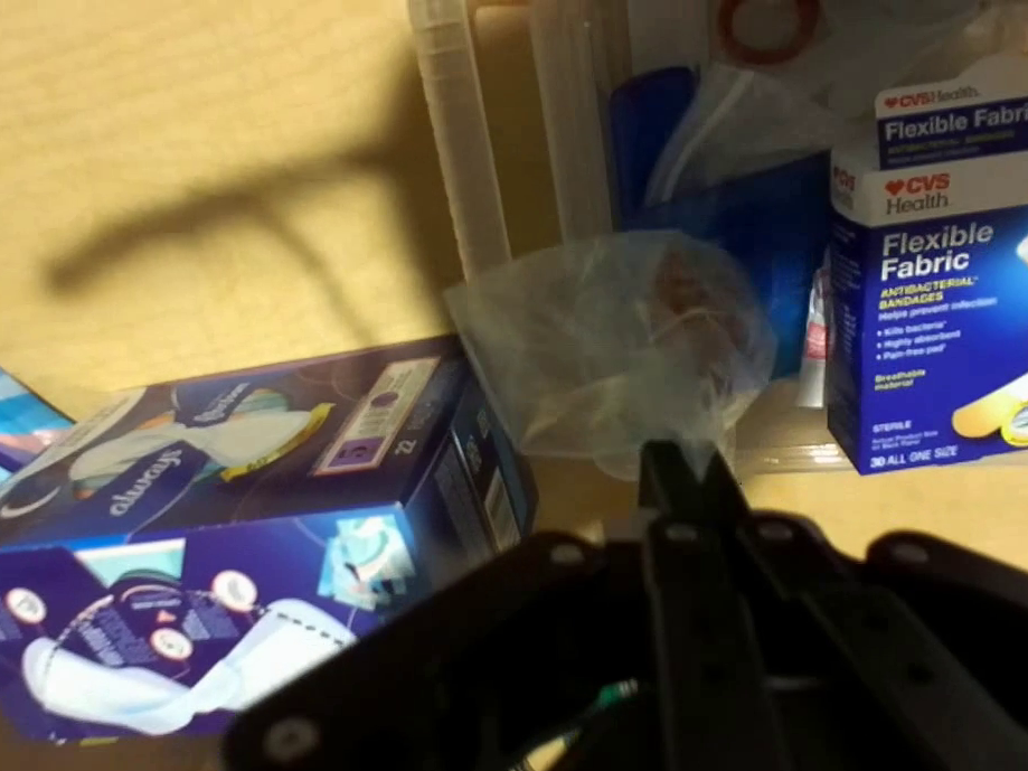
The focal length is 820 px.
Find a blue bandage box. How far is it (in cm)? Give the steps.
Location: (968, 303)
Endpoints: (972, 462), (980, 61)
Size in pixels = sqrt((980 - 972)^2 + (462 - 61)^2) = 401 px
Physical size: about 13.3 cm
Distance = focal length * physical size / size in pixels = 820 * 13.3 / 401 = 27.2 cm
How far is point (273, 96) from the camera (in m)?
0.33
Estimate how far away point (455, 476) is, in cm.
28.8
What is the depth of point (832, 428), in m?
0.31
